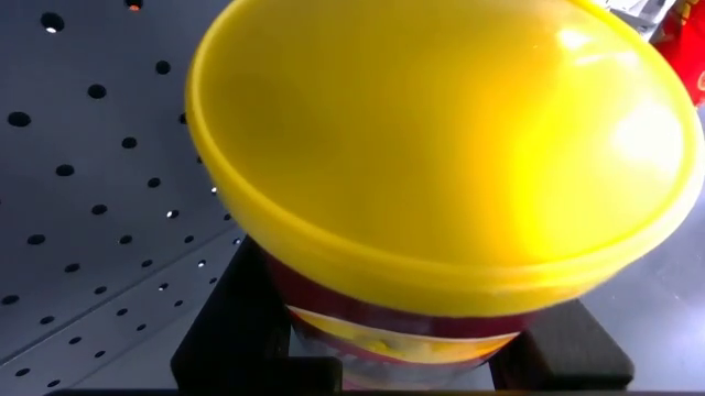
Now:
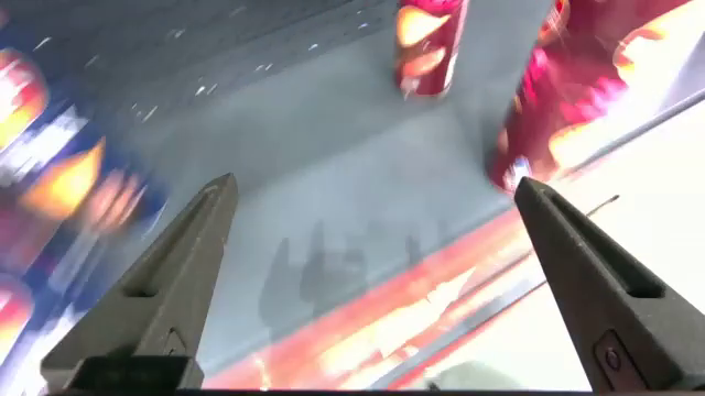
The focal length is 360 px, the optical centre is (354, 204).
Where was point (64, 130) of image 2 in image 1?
out of view
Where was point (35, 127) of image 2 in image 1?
out of view
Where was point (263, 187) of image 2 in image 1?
out of view
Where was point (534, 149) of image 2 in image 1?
out of view
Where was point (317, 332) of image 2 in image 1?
out of view
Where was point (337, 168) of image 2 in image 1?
out of view
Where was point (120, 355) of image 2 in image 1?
on the gripper
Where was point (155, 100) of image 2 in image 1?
out of view
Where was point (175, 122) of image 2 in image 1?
out of view
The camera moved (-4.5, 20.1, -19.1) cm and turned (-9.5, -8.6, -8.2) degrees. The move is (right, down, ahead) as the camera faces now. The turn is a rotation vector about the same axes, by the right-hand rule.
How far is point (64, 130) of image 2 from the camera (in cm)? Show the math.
Same point in image 1: out of view, so can't triangulate
Estimated depth ≈ 23.7 cm
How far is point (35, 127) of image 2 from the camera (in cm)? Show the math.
Same point in image 1: out of view, so can't triangulate
Estimated depth ≈ 22.4 cm
